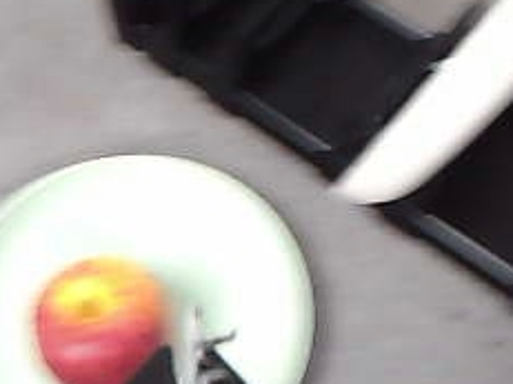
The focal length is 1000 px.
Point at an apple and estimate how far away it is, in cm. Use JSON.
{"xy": [98, 320], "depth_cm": 50.0}
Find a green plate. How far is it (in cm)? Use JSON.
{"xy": [167, 214], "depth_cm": 58.8}
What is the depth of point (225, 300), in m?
0.561
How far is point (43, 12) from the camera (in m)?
0.681
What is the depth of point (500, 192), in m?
0.576
